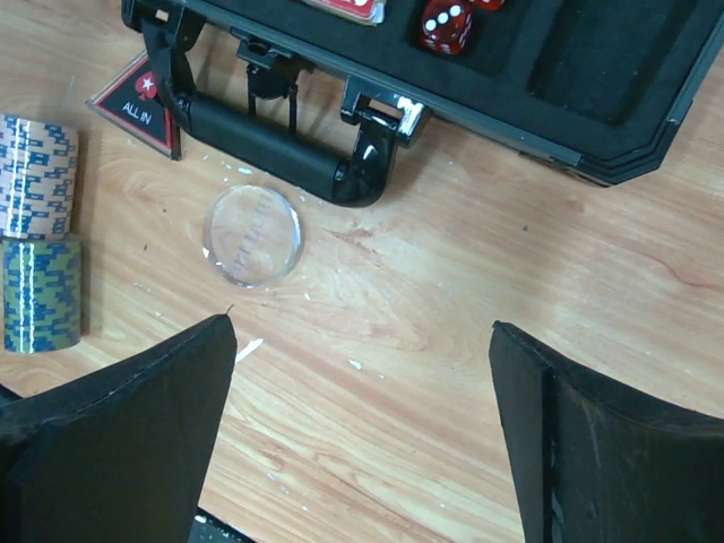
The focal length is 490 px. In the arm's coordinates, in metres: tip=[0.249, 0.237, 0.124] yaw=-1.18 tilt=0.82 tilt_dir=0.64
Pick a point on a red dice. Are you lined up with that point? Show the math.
Red dice: pixel (445, 23)
Spot straight below the gripper: (422, 284)
Error right in the image ~ 0.017 m
Error up in the image ~ 0.111 m
Image right, in the arm's axes = (cos(yaw), sin(yaw)) = (cos(-1.18), sin(-1.18)) = (0.381, -0.925)
Image up, in the arm's axes = (-sin(yaw), cos(yaw)) = (0.925, 0.381)
Move = error right * image right + error up * image up = 0.017 * (0.381, -0.925) + 0.111 * (0.925, 0.381) = (0.109, 0.027) m
Goal = tip + move = (0.249, 0.237) + (0.109, 0.027) = (0.358, 0.264) m
Length of the move = sqrt(0.109**2 + 0.027**2) = 0.112 m
Lined up (within 0.02 m)? 0.112 >= 0.02, so no
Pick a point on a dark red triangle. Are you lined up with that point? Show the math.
Dark red triangle: pixel (140, 102)
Spot straight below the gripper: (422, 284)
Error right in the image ~ -0.163 m
Error up in the image ~ 0.102 m
Image right, in the arm's axes = (cos(yaw), sin(yaw)) = (cos(-1.18), sin(-1.18)) = (0.381, -0.925)
Image up, in the arm's axes = (-sin(yaw), cos(yaw)) = (0.925, 0.381)
Move = error right * image right + error up * image up = -0.163 * (0.381, -0.925) + 0.102 * (0.925, 0.381) = (0.032, 0.190) m
Goal = tip + move = (0.249, 0.237) + (0.032, 0.190) = (0.281, 0.427) m
Length of the move = sqrt(0.032**2 + 0.190**2) = 0.193 m
Lined up (within 0.02 m)? 0.193 >= 0.02, so no
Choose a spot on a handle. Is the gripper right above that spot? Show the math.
Handle: pixel (263, 126)
Spot straight below the gripper: (422, 284)
Error right in the image ~ -0.077 m
Error up in the image ~ 0.080 m
Image right, in the arm's axes = (cos(yaw), sin(yaw)) = (cos(-1.18), sin(-1.18)) = (0.381, -0.925)
Image up, in the arm's axes = (-sin(yaw), cos(yaw)) = (0.925, 0.381)
Move = error right * image right + error up * image up = -0.077 * (0.381, -0.925) + 0.080 * (0.925, 0.381) = (0.045, 0.102) m
Goal = tip + move = (0.249, 0.237) + (0.045, 0.102) = (0.294, 0.339) m
Length of the move = sqrt(0.045**2 + 0.102**2) = 0.111 m
Lined up (within 0.02 m)? 0.111 >= 0.02, so no
